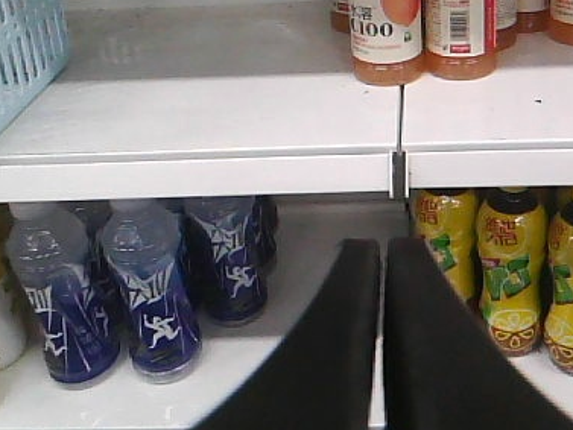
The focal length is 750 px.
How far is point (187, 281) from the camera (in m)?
0.759
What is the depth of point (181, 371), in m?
0.760
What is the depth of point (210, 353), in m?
0.788
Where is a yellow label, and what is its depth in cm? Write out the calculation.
Pixel: (511, 239)
Edge pixels: (484, 277), (538, 279)
Size in pixels = √((538 - 484)² + (279 - 277)²) = 54 px
Physical size ≈ 5.2 cm
Distance = focal length × physical size / size in pixels = 750 × 5.2 / 54 = 72.2 cm
